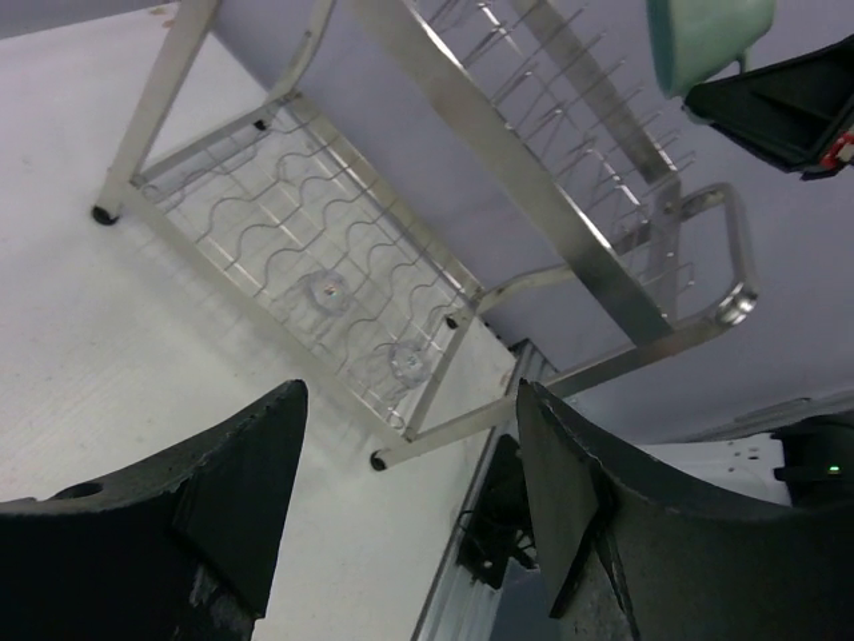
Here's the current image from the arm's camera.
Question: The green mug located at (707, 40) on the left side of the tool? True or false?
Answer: false

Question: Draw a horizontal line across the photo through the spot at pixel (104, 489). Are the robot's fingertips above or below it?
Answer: above

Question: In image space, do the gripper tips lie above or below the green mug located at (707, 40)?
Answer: below

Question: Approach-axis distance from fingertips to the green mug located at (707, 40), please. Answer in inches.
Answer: 9.7

